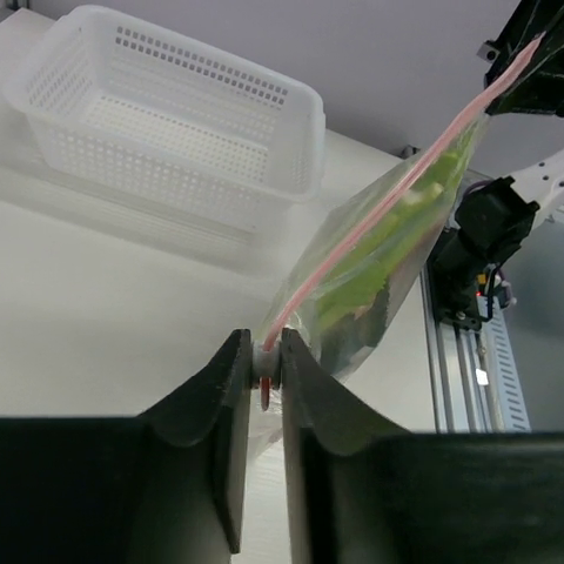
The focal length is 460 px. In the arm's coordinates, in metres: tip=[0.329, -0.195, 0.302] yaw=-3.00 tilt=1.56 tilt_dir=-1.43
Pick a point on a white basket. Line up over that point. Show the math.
White basket: pixel (162, 176)
Spot straight below the gripper: (165, 528)
Offset right in the picture ≈ -0.059 m
Offset up in the picture ≈ 0.333 m
Picture right, in the arm's axes = (cos(yaw), sin(yaw)) = (cos(-3.00), sin(-3.00)) = (-0.990, -0.141)
Picture up, in the arm's axes = (-sin(yaw), cos(yaw)) = (0.141, -0.990)
Move = offset right * picture right + offset up * picture up = -0.059 * (-0.990, -0.141) + 0.333 * (0.141, -0.990) = (0.105, -0.321) m
Target = tip + move = (0.329, -0.195) + (0.105, -0.321) = (0.434, -0.516) m
Length of the move = sqrt(0.105^2 + (-0.321)^2) = 0.338 m
Lined up before the move (within 0.02 m)? 0.338 >= 0.02, so no
